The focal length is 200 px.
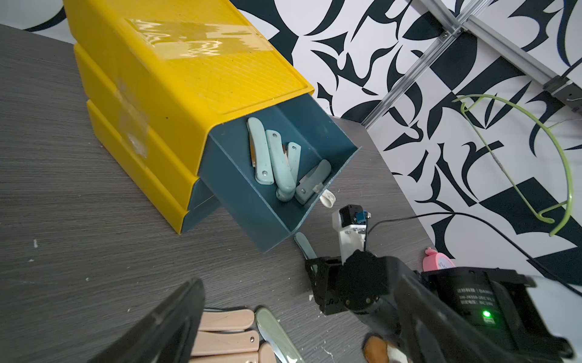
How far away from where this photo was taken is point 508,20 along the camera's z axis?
0.58m

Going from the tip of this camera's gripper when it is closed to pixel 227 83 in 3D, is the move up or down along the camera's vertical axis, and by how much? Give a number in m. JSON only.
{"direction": "up", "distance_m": 0.133}

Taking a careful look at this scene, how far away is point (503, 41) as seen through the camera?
0.57 meters

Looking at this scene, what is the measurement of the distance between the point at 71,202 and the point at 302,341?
37.3 centimetres

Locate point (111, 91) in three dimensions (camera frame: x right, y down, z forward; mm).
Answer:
(-204, -85, 223)

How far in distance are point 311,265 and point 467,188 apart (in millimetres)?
617

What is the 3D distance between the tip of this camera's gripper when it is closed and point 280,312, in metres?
0.28

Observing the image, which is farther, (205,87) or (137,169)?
(137,169)

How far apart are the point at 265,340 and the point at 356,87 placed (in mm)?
765

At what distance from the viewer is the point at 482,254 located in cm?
61.9

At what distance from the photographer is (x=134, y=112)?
0.704ft

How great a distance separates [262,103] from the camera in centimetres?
20.8

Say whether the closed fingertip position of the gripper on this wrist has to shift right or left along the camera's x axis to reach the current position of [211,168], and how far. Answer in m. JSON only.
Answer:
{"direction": "left", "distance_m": 0.077}

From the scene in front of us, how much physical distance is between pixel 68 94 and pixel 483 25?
1026 mm

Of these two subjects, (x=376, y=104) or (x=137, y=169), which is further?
(x=376, y=104)

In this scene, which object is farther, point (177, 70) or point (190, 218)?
point (190, 218)

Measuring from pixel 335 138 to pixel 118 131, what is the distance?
29.3 cm

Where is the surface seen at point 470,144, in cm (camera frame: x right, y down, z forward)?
(55.5, -8.9, 64.7)

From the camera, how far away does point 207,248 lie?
0.32 metres

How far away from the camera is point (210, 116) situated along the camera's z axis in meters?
0.17

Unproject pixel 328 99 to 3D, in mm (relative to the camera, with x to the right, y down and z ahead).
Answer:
(121, -266, 766)

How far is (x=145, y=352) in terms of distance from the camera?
62 mm

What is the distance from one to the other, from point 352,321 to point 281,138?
0.34 metres

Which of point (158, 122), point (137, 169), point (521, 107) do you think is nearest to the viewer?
point (158, 122)

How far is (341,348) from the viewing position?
34.0 centimetres

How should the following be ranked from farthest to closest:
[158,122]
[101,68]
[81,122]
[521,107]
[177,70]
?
[521,107] > [81,122] > [101,68] > [158,122] > [177,70]

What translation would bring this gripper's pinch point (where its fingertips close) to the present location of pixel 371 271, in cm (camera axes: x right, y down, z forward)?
(7.2, 3.7, 10.0)
